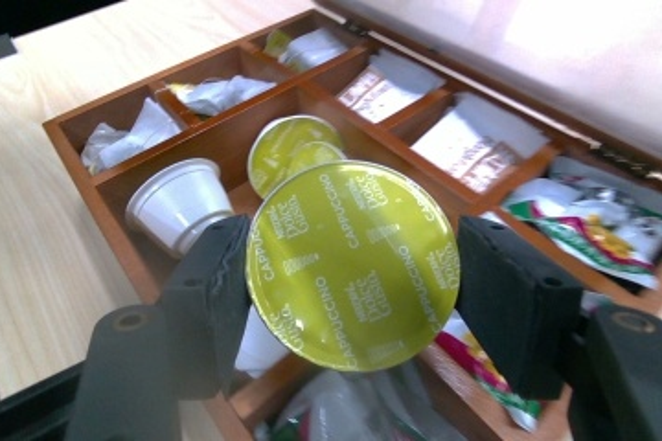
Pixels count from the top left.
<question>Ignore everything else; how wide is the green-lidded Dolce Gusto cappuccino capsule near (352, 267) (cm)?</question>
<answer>About 4.7 cm, judging by the image.</answer>
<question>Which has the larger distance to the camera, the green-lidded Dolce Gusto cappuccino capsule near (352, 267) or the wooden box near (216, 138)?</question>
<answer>The wooden box, it's more distant.</answer>
